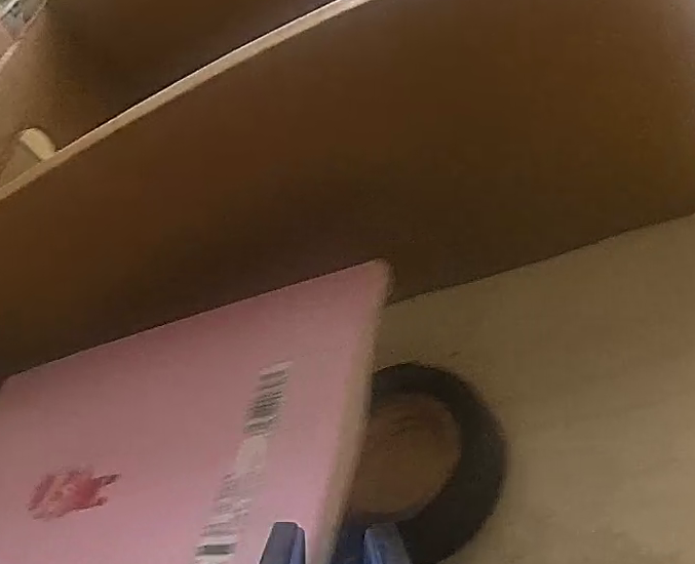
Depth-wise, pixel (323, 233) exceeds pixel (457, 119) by four centimetres.
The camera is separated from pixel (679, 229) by twenty-two centimetres.
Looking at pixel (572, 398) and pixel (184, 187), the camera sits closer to pixel (572, 398).
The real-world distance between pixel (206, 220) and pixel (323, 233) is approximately four centimetres.
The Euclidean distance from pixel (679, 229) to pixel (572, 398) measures six centimetres.
